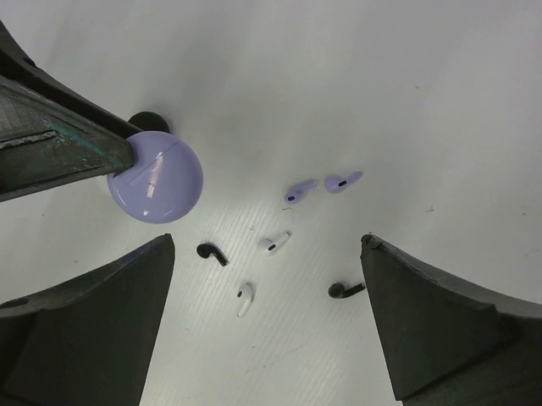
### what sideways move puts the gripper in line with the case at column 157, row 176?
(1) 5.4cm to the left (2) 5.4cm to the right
(1) 5.4cm to the left

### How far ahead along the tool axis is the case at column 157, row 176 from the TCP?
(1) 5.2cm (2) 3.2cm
(2) 3.2cm

